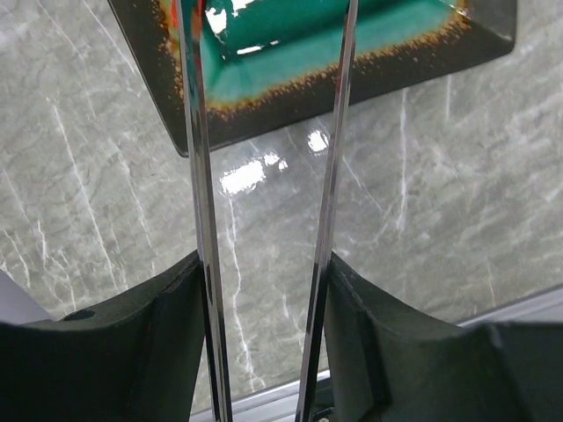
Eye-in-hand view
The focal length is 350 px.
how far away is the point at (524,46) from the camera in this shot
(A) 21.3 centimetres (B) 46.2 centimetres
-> (A)
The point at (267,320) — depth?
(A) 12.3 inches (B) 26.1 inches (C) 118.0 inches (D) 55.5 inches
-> (A)
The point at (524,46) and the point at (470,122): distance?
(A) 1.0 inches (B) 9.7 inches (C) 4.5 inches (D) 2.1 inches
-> (D)
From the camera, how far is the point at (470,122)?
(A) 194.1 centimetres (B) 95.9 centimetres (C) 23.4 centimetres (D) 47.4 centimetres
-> (C)
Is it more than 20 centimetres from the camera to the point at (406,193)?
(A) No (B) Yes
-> (B)
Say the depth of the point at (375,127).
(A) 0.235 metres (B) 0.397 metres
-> (A)
